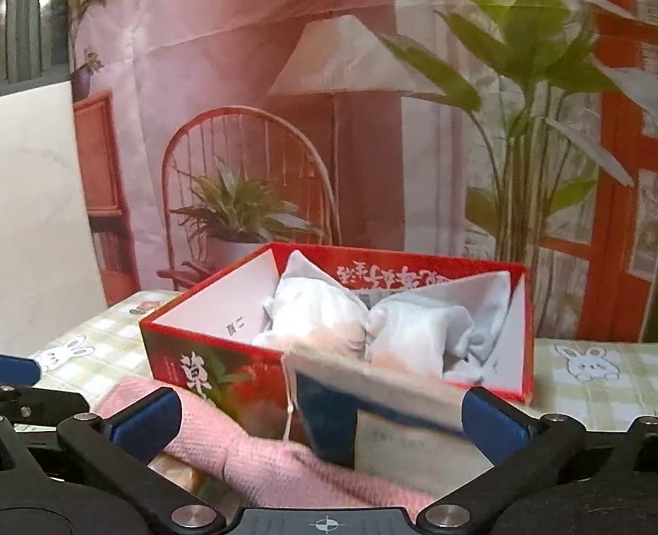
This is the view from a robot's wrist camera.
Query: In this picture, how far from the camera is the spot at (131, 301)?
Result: Roughly 71.4 cm
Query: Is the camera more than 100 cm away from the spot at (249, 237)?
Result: No
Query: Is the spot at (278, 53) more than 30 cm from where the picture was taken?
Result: Yes
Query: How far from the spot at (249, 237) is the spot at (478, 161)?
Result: Roughly 43.8 cm
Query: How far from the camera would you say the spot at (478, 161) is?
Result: Roughly 56.8 cm
